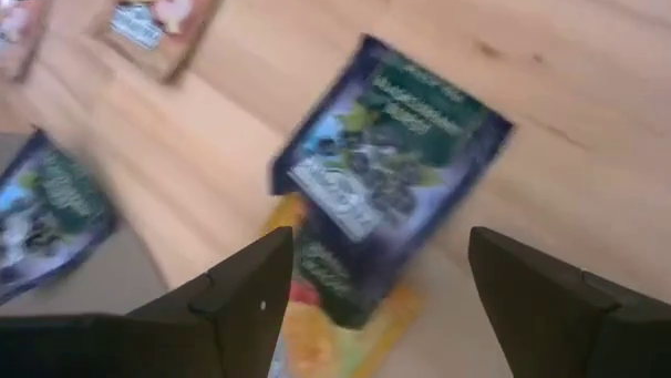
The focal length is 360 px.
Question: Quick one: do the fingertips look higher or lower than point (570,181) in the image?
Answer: Lower

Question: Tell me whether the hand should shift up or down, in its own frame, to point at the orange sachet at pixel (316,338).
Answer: Down

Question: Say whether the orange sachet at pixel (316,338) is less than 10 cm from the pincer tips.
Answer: Yes

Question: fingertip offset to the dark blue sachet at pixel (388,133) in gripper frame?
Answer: Right 0.3 cm; up 2.6 cm; forward 3.1 cm

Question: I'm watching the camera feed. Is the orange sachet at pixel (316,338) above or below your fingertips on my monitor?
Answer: Below

